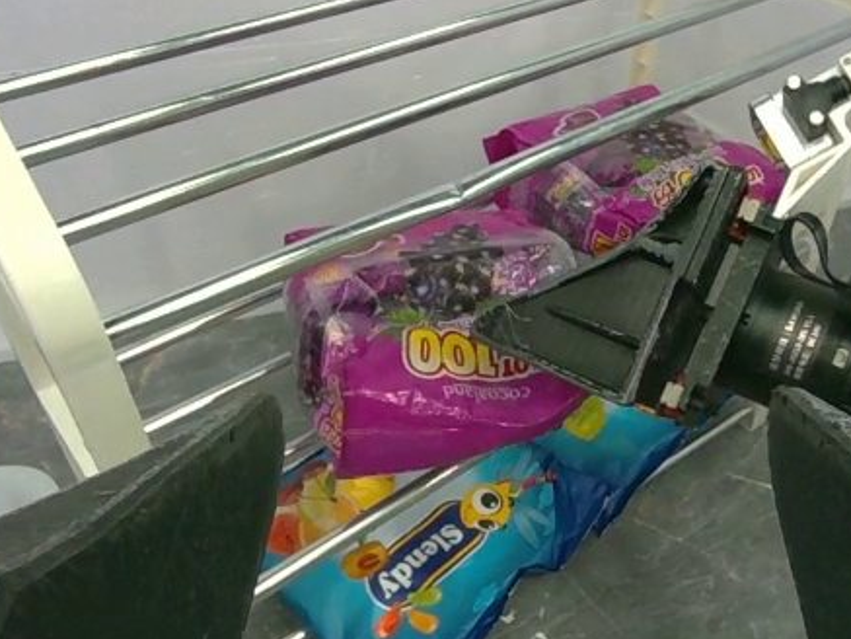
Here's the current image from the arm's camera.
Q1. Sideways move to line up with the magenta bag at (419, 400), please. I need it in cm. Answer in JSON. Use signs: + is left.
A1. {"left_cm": 5}

